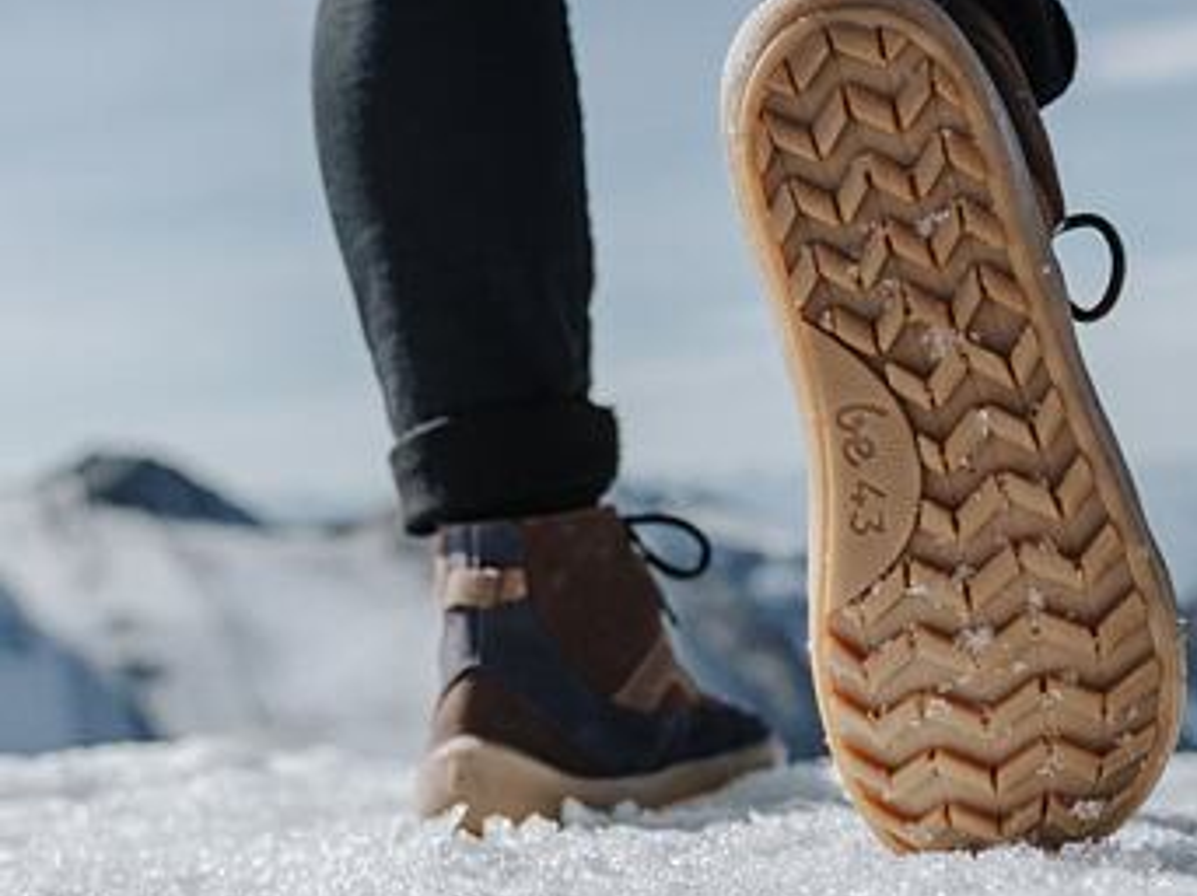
<question>How far does the camera sit from the jeans cuff at pixel x=505, y=463?</question>
<answer>about 1.90 m</answer>
